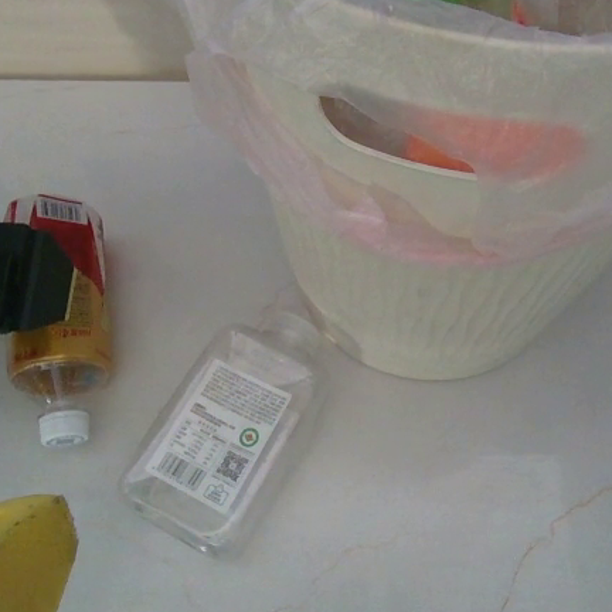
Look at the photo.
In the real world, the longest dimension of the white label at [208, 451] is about 3 inches.
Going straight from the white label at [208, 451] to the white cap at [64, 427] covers 4 inches.
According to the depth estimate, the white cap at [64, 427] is 15 inches from the camera.
